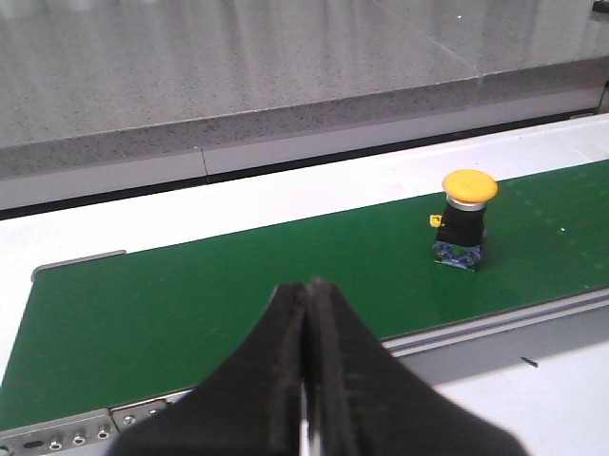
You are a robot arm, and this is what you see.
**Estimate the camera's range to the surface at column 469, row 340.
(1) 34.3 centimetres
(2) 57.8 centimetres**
1

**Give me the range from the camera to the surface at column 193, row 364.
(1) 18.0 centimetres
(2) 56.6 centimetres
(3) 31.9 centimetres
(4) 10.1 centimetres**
3

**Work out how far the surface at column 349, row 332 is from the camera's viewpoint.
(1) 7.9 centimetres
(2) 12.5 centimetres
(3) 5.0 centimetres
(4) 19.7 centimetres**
1

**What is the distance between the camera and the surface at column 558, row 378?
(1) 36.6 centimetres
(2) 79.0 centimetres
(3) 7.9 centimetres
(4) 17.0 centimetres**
1

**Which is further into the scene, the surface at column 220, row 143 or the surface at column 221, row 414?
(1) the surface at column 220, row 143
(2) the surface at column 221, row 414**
1

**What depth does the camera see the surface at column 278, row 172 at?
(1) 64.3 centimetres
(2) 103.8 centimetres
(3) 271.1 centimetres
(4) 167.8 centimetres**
1

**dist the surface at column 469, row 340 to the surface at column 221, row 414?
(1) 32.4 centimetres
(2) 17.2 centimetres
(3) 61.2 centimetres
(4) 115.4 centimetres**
1

